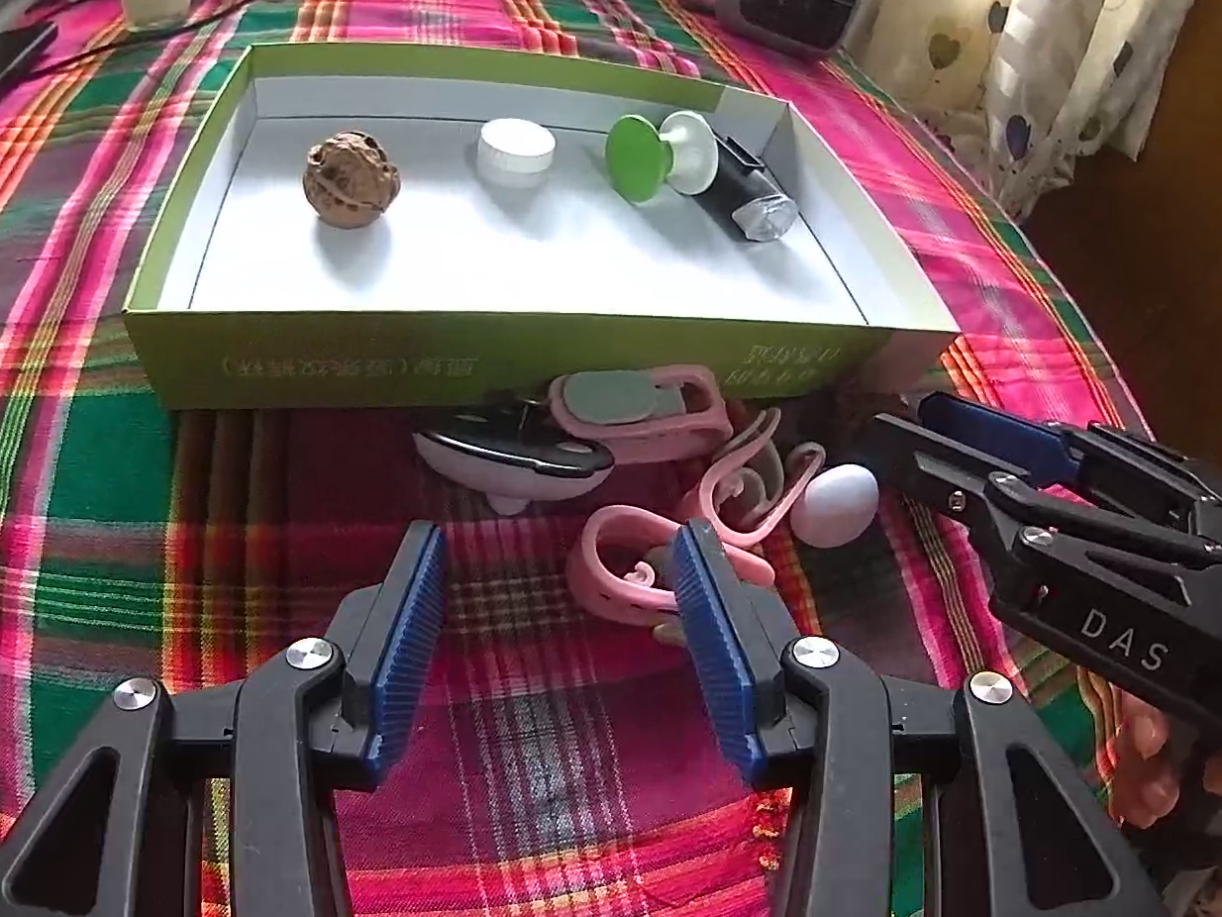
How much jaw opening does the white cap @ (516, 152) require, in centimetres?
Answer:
Looks like 2.7 centimetres.
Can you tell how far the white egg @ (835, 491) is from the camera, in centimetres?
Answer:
It's 14.3 centimetres away.
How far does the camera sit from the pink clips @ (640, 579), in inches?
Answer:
Close to 4.8 inches.
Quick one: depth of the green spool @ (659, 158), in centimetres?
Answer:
It's about 20.9 centimetres away.
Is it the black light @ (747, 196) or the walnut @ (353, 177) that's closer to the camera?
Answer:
The walnut, by the look of it.
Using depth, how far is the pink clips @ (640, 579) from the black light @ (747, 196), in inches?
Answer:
Around 6.2 inches.
